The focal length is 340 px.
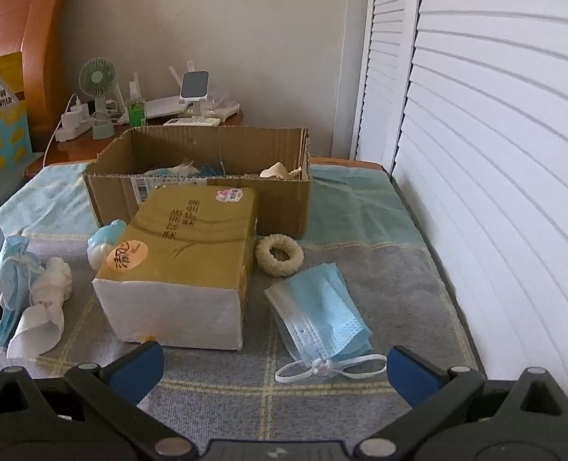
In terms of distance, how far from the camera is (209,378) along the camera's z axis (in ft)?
0.675

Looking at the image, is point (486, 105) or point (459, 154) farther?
point (459, 154)

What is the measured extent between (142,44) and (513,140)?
3.292 ft

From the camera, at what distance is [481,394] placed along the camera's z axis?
71 millimetres

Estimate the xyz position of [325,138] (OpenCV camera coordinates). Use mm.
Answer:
(129, -285, 1039)

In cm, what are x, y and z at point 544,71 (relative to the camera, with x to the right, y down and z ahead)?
(17.1, -11.1, 16.2)

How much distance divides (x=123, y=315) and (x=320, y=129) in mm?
921

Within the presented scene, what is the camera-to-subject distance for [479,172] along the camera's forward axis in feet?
0.852

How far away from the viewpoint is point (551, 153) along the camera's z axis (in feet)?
0.545

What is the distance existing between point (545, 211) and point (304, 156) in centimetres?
24.9

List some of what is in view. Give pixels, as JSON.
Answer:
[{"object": "cream ring", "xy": [279, 254]}]

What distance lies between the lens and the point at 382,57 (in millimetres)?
695

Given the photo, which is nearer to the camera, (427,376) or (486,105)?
(427,376)

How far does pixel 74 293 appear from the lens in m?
0.262

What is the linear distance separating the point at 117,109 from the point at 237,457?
0.959 meters

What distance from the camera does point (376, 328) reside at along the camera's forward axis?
0.780ft

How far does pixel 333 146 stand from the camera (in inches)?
41.09

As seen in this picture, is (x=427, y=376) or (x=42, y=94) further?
(x=42, y=94)
